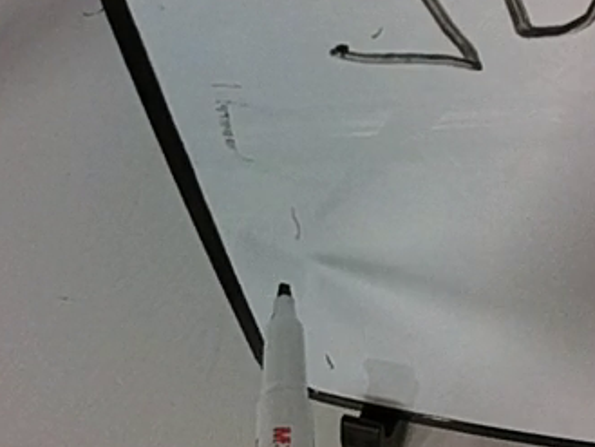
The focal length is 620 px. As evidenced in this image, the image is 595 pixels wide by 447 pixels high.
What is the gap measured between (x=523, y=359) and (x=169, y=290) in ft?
0.534

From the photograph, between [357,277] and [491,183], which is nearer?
[491,183]

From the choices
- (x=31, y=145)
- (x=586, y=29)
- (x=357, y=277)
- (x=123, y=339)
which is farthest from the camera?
(x=31, y=145)

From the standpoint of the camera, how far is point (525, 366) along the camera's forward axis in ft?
0.491

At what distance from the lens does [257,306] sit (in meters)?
0.176

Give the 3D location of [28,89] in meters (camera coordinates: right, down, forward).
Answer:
(-0.176, -0.086, 0.375)

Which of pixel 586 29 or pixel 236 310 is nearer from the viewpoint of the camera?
pixel 586 29

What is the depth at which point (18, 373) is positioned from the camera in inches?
10.59

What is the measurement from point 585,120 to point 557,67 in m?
0.011

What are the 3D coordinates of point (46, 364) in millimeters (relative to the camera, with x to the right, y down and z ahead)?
(-115, 66, 267)

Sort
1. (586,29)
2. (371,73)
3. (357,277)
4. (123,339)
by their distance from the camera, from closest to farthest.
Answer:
(586,29) → (371,73) → (357,277) → (123,339)

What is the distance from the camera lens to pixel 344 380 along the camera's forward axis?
0.189 m

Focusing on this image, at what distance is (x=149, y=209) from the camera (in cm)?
29.1

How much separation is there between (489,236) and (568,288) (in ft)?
0.074

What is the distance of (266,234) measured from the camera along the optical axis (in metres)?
0.150

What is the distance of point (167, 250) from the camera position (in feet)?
0.904

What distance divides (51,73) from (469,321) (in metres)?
0.327

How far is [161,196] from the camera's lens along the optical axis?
292mm

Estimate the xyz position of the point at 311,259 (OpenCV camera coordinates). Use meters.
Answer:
(0.003, 0.009, 0.151)

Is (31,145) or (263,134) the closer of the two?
(263,134)

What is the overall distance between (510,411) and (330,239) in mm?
78

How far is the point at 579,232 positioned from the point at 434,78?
43mm

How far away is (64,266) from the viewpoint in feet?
0.955
